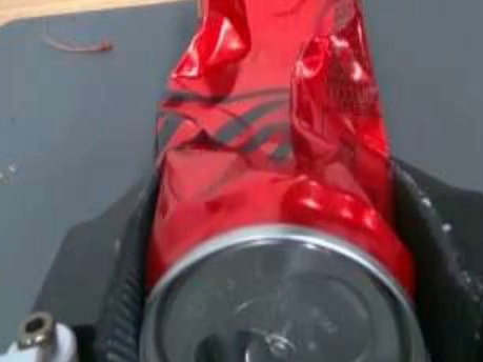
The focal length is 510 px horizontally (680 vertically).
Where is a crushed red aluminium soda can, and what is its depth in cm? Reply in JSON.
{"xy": [285, 361], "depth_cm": 10.3}
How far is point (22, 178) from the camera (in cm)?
20.6
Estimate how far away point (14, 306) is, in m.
0.171
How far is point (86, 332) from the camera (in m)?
0.081
